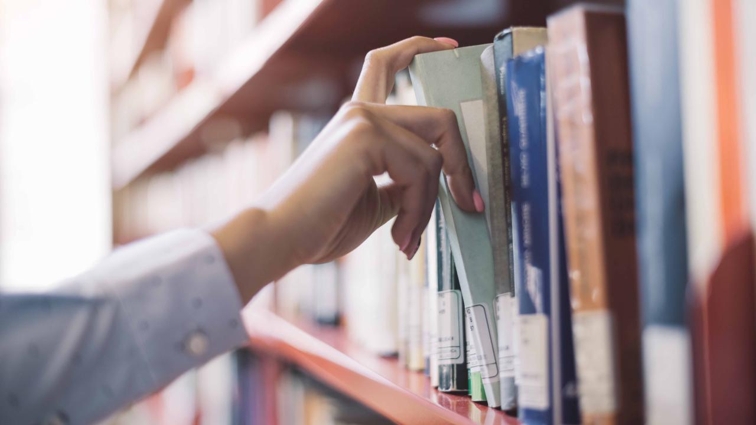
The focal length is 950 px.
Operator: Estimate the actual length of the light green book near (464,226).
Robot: 24.2 cm
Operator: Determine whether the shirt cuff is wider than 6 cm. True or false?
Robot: true
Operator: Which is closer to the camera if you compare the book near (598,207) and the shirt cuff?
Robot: the book
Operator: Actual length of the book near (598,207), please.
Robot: 22.7 cm
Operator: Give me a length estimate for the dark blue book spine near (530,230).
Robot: 21.7 cm
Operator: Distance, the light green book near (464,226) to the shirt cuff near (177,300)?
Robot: 19.7 cm
